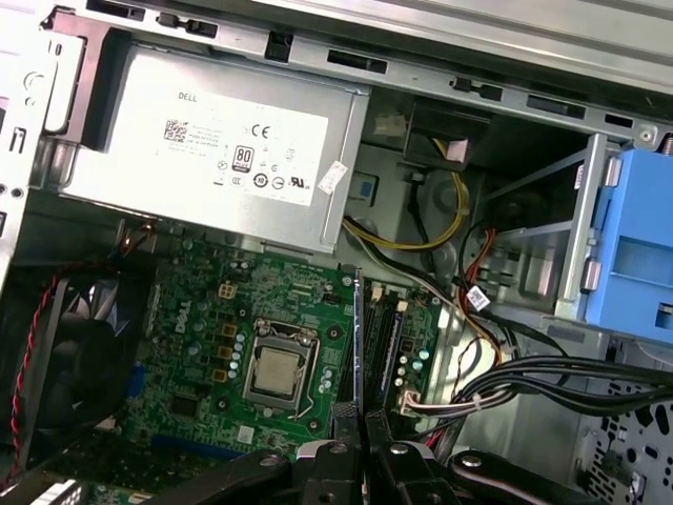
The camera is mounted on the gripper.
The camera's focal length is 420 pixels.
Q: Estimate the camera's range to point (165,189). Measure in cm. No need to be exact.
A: In camera coordinates, point (165,189) has a depth of 20 cm.
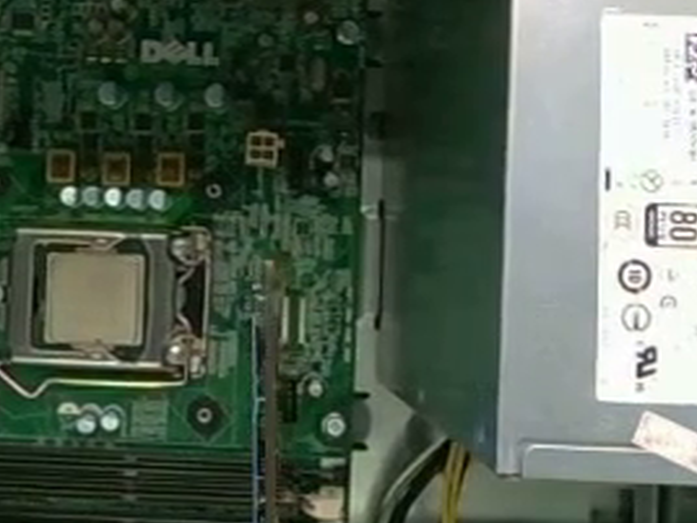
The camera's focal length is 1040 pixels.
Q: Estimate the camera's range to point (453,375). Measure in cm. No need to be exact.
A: In camera coordinates, point (453,375) has a depth of 25 cm.
